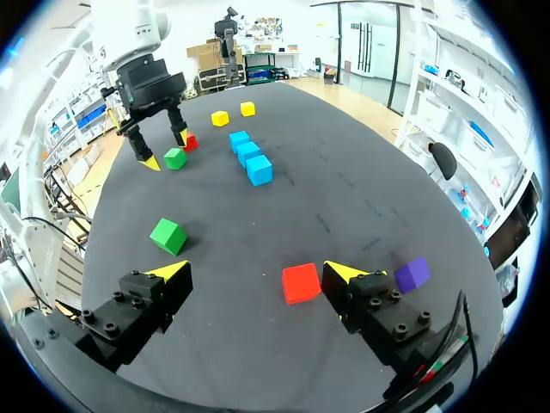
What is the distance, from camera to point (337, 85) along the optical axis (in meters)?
3.25

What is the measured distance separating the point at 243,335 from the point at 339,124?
18.13 inches

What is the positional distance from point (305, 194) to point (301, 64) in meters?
4.71

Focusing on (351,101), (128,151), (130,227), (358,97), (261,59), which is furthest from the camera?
(261,59)

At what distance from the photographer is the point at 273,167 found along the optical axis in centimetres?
29.6

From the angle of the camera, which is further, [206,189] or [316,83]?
[316,83]

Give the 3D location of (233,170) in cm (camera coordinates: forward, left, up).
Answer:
(29.6, 5.1, 5.0)

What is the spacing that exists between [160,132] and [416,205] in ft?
2.09

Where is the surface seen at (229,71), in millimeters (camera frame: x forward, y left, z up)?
(1999, 477, 1768)

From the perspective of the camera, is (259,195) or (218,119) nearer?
(259,195)

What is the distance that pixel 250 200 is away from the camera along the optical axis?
25.1 cm

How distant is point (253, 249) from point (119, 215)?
252 millimetres

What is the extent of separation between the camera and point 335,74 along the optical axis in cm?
326.1

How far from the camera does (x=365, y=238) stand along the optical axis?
0.20 metres

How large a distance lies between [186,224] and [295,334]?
0.19 meters

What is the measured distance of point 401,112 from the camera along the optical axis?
2.29m

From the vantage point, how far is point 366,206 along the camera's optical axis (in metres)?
0.23

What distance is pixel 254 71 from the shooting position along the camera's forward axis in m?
3.21

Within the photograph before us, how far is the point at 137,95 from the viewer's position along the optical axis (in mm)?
166

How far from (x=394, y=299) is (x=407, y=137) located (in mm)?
1627

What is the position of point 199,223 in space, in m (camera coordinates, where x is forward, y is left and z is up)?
(0.230, 0.085, -0.030)

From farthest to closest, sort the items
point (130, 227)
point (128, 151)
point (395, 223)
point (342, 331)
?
point (128, 151)
point (130, 227)
point (395, 223)
point (342, 331)

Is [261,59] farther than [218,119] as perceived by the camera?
Yes
